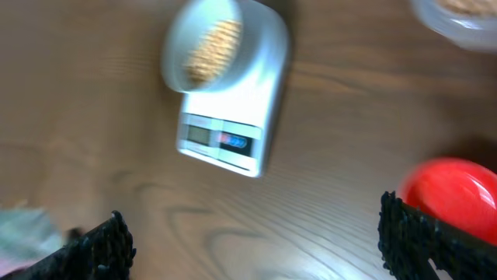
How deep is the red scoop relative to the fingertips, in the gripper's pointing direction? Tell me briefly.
8.5 cm from the fingertips.

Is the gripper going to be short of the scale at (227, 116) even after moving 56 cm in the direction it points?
Nope.

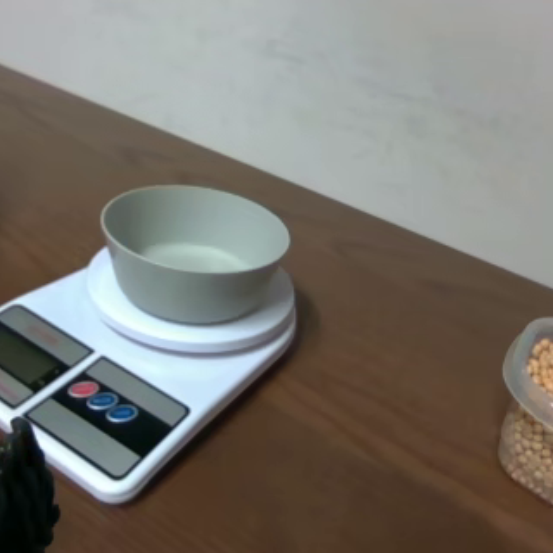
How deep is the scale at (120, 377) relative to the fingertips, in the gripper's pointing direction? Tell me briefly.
19.5 cm from the fingertips.

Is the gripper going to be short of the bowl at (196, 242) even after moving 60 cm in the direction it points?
Nope.

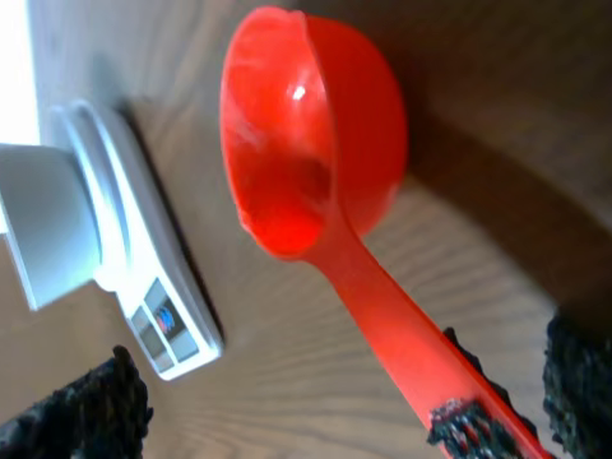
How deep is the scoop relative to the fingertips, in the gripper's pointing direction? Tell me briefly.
4.9 cm from the fingertips.

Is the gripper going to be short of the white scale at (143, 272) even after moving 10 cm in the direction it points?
Yep.

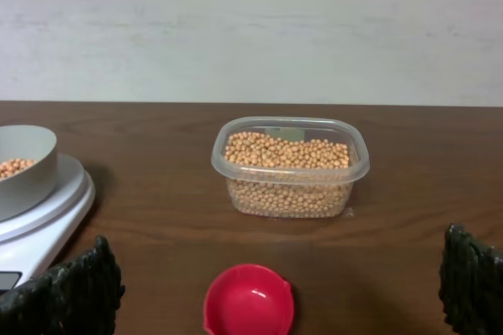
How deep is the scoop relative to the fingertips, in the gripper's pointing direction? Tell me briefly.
10.8 cm from the fingertips.

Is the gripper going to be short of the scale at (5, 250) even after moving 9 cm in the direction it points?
Yep.

